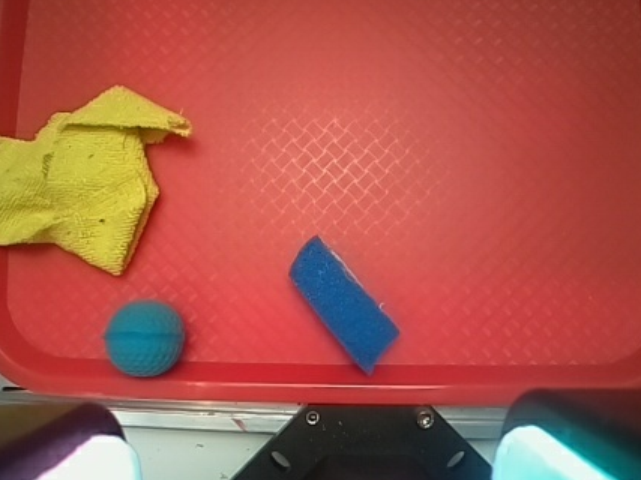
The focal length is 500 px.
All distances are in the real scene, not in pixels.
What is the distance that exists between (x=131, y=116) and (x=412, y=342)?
20.7 cm

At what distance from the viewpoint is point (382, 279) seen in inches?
11.34

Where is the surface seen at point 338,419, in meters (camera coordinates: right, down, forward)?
(0.010, 0.098, 0.267)

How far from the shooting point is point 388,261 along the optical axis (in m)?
0.289

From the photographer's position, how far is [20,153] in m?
0.277

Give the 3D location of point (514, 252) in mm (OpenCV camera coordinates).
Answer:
(113, 7, 292)

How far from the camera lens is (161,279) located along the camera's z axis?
11.18 inches

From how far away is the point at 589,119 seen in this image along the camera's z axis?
303 millimetres

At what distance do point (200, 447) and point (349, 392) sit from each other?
0.311ft

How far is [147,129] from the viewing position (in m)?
0.282

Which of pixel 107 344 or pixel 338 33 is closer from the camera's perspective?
pixel 107 344

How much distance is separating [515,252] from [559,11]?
157mm

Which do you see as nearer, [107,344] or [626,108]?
[107,344]

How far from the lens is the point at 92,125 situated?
0.277 meters

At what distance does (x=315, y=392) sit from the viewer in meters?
0.267

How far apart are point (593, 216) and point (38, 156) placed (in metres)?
0.328

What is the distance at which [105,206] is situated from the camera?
273 mm

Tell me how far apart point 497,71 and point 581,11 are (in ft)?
0.233

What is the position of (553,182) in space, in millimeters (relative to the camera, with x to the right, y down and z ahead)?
(139, -35, 298)

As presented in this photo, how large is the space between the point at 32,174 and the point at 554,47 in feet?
1.056
